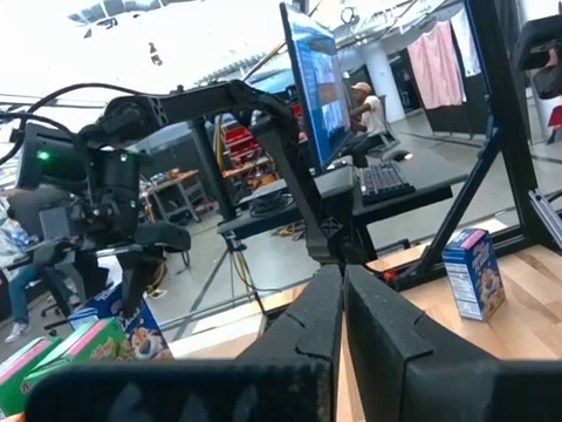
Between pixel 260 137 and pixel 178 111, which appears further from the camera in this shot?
pixel 260 137

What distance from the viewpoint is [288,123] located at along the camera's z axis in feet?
2.100

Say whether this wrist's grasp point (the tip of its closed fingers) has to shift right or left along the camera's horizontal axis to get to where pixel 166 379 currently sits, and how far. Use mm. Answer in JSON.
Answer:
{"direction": "left", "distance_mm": 29}

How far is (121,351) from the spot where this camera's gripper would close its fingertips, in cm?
32.3

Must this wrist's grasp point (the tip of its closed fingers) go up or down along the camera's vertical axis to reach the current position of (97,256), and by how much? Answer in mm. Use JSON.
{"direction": "down", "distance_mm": 34}

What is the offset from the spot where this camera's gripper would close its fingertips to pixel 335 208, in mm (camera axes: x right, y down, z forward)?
(155, -29, 1078)

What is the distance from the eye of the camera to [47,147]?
0.450 metres

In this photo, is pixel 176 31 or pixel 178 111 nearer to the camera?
pixel 178 111

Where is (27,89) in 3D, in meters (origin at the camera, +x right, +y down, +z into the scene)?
(-2.651, -1.271, 4.150)

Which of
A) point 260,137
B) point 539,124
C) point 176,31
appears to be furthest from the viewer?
point 176,31

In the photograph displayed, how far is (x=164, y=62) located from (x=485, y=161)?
181.26 inches

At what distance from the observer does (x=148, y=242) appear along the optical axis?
1.422ft

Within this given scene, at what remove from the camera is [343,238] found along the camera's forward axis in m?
0.732

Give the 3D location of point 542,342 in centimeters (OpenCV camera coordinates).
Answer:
(33.9, 17.1, 46.3)

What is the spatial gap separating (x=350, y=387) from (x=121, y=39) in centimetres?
480.4

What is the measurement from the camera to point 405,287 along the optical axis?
2.373 ft

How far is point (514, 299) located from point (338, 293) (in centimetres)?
60.9

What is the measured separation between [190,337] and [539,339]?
47.6 cm

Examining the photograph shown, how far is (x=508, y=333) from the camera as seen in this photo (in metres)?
0.505

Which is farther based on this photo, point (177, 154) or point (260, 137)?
point (177, 154)

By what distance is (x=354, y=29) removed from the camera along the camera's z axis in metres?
4.566

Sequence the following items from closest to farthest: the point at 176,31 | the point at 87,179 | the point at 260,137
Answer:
the point at 87,179
the point at 260,137
the point at 176,31

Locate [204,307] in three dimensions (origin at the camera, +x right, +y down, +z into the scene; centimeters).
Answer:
(-68.1, 86.5, 344.0)

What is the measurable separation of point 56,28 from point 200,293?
3.122 m

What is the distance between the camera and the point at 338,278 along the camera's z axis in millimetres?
95

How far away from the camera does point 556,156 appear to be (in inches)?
137.27

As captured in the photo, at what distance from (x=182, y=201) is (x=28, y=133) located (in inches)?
209.02
